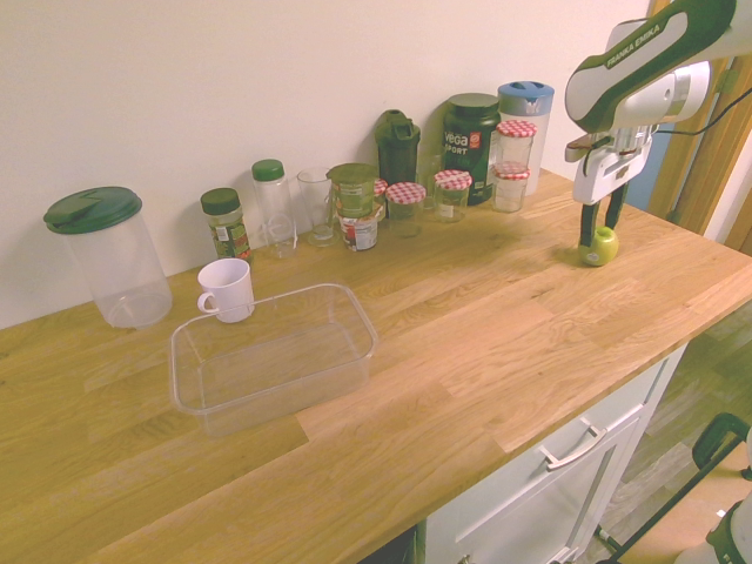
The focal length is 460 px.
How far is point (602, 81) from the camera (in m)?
0.573
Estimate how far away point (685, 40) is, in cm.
45.7
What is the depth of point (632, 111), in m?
0.597
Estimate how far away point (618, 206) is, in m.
0.839
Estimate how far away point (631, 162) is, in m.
0.781
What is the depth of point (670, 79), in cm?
58.2
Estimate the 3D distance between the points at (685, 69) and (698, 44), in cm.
15.5
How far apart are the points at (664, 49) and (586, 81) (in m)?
0.118
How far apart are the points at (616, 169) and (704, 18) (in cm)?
33.1
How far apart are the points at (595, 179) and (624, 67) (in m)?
0.203
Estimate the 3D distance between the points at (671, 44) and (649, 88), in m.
0.119
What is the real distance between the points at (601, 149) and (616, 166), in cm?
5.4
